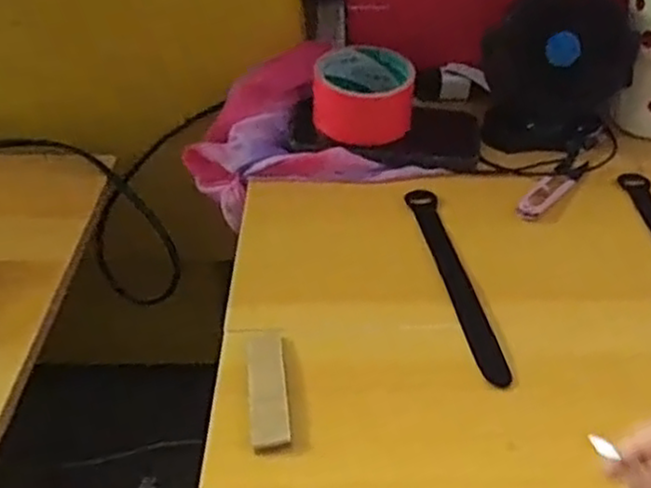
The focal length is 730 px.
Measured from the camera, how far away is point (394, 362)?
47.5 cm

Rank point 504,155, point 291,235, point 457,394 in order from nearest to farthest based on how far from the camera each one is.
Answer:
point 457,394, point 291,235, point 504,155

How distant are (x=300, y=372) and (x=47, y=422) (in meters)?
0.546

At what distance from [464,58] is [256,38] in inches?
8.30

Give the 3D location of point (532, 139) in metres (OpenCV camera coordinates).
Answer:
(0.183, -0.093, 0.633)

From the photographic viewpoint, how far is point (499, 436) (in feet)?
1.408

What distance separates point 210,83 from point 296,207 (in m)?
0.226

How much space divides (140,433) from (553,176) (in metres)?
0.627

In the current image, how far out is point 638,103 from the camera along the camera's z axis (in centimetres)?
63.4

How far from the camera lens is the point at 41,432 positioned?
897 millimetres

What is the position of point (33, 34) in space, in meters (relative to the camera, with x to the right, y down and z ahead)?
(-0.273, -0.198, 0.719)

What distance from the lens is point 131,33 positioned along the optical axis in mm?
731

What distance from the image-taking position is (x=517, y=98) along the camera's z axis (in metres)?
0.623

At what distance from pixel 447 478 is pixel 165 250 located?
0.398 meters

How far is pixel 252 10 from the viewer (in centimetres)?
73.3

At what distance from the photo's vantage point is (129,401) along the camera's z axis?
0.959m

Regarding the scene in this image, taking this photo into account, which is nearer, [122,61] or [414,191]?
[414,191]

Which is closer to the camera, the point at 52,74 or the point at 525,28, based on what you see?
the point at 525,28

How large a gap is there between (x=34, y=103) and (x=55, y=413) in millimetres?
384

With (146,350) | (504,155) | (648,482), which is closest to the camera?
(648,482)

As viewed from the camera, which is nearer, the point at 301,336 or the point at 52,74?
the point at 301,336

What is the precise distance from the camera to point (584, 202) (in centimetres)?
58.7

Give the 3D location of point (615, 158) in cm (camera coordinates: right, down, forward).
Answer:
(25.8, -7.6, 62.9)
